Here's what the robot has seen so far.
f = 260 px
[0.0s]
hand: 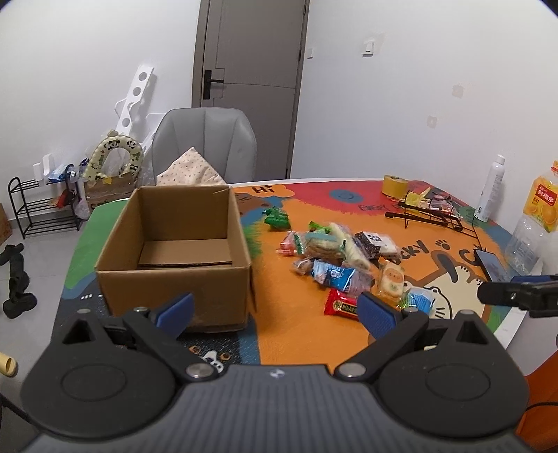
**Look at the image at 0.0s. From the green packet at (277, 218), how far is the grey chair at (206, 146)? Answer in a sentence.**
The straight-line distance between the green packet at (277, 218) and the grey chair at (206, 146) is 79.3 centimeters.

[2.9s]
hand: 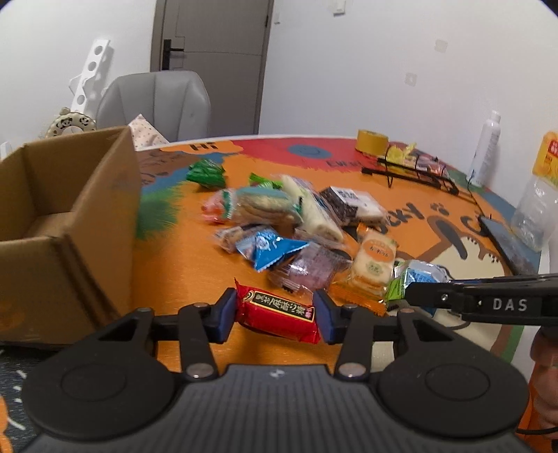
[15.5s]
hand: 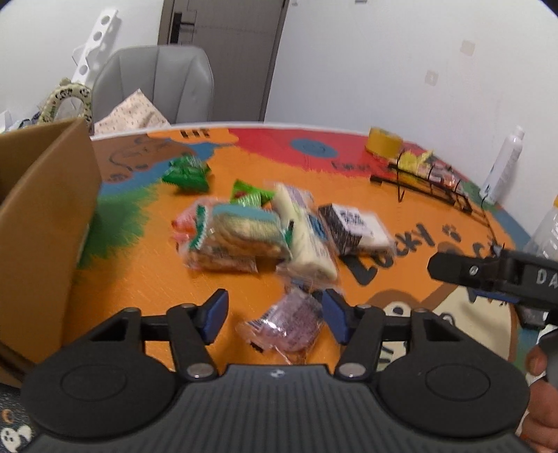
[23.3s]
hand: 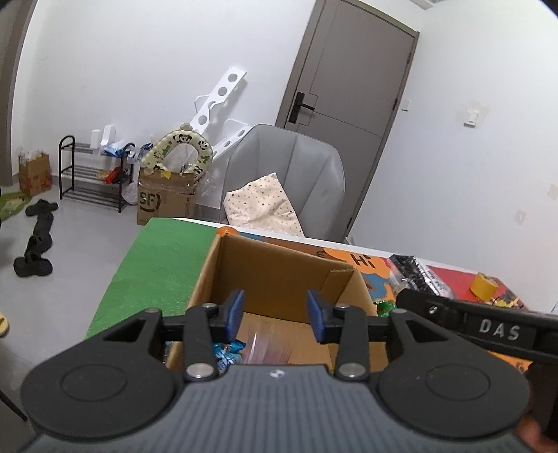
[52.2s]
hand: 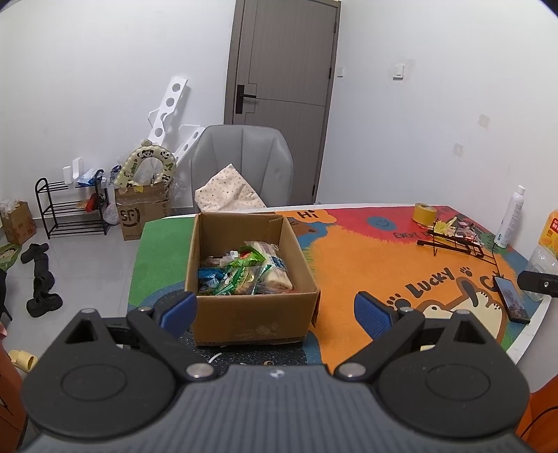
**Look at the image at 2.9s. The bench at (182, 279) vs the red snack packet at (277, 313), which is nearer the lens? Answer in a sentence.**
Comparing the bench at (182, 279) and the red snack packet at (277, 313), the smaller distance from the camera belongs to the red snack packet.

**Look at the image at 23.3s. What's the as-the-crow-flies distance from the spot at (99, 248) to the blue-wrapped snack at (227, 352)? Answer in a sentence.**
Measured point to point, the spot at (99, 248) and the blue-wrapped snack at (227, 352) are 148.5 centimeters apart.

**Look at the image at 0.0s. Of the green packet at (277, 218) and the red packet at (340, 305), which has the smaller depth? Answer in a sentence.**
Between the green packet at (277, 218) and the red packet at (340, 305), the one more in the foreground is the red packet.

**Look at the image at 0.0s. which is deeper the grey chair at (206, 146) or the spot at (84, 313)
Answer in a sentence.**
Comparing the grey chair at (206, 146) with the spot at (84, 313), the object at greater depth is the grey chair at (206, 146).

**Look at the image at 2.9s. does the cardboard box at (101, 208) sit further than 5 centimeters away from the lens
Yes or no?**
Yes

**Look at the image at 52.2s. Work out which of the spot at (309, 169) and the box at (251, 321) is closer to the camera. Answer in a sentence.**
Looking at the spot at (309, 169) and the box at (251, 321), what sits nearer the lens is the box at (251, 321).

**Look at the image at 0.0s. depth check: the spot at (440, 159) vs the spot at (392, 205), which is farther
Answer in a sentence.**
Between the spot at (440, 159) and the spot at (392, 205), the greater distance from the camera belongs to the spot at (440, 159).

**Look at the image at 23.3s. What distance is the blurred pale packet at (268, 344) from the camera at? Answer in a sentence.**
The blurred pale packet at (268, 344) appears at a camera distance of 26.2 centimeters.

